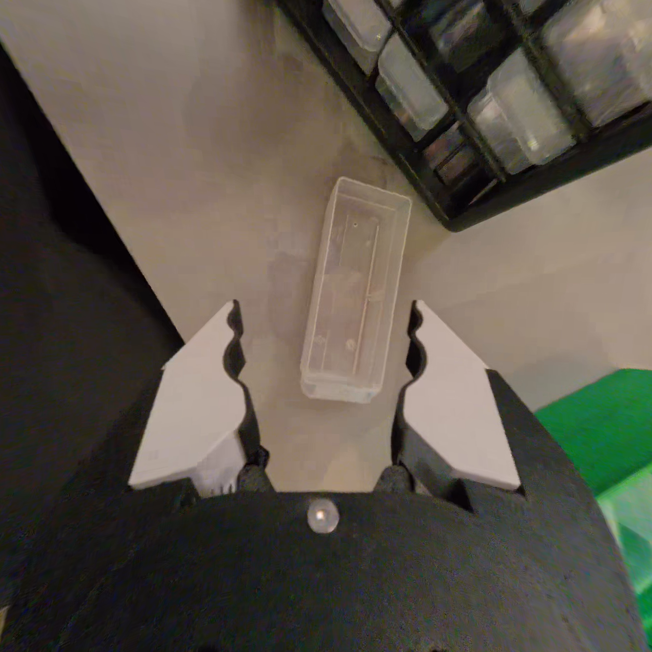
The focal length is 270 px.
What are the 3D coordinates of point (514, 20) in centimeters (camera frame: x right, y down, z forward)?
(8.8, -14.3, 12.8)

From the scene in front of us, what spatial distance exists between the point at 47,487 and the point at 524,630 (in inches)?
11.24

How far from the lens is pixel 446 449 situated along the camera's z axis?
0.065 metres

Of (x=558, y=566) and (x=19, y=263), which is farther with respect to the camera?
(x=19, y=263)

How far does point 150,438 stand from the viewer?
6.6 cm

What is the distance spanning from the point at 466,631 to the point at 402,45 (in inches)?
10.06

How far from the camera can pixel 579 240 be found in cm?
28.2

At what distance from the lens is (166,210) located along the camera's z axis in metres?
0.196

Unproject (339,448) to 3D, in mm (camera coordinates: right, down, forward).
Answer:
(11, 103, 229)

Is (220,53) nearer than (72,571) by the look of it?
No

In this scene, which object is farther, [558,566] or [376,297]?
[376,297]

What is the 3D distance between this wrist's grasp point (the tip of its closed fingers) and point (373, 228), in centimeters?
11.1

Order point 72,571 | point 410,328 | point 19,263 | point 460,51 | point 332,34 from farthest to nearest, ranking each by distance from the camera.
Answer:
point 332,34 → point 19,263 → point 460,51 → point 410,328 → point 72,571

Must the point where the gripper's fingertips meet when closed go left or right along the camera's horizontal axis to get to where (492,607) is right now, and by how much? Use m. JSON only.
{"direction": "right", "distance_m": 0.024}

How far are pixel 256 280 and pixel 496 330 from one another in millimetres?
226

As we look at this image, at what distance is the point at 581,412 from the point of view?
0.803 ft

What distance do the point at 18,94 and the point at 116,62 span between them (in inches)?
2.59

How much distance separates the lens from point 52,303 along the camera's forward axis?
0.187 meters

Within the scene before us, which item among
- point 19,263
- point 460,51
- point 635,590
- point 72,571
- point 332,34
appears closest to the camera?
point 72,571

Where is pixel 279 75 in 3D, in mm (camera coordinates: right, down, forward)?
(-36, -193, 211)

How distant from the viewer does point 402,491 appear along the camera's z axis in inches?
2.20

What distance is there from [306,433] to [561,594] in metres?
0.193

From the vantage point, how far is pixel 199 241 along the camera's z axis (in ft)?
0.660

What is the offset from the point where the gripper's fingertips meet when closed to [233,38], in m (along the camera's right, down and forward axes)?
(-0.069, -0.198, 0.050)

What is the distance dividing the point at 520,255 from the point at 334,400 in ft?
0.746

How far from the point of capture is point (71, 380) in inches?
7.62

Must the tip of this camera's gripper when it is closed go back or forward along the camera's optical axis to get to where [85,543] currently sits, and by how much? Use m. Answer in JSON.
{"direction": "back", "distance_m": 0.104}
